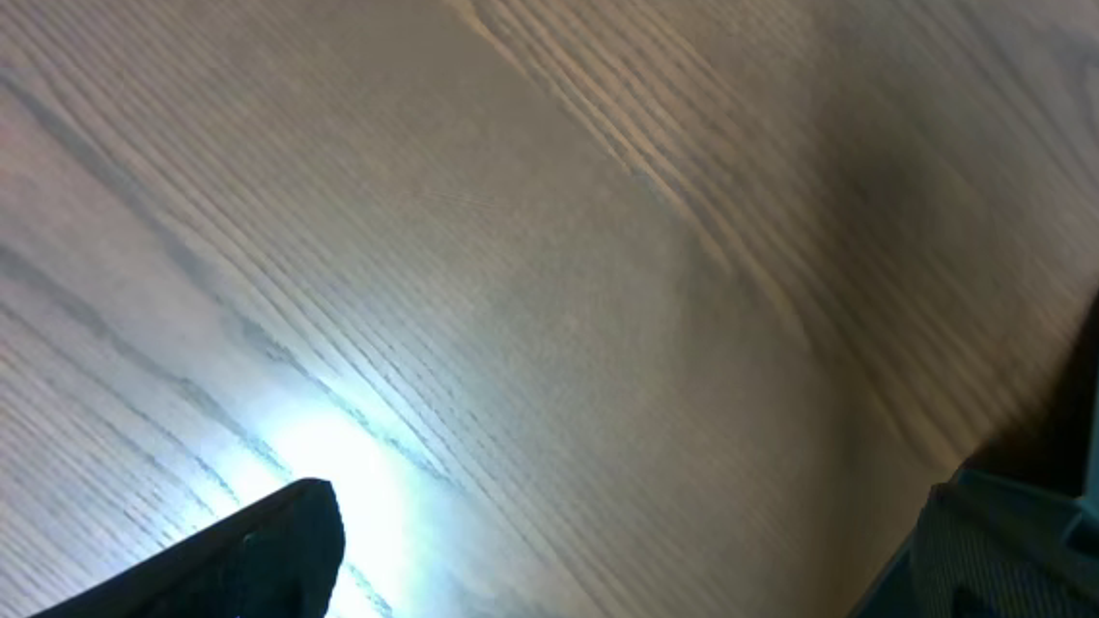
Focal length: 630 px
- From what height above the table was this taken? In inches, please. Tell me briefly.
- The camera is at 13 inches.
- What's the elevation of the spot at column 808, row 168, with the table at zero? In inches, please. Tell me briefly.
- Its height is 0 inches.
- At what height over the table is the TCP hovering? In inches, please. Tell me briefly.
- The tips are 10 inches up.
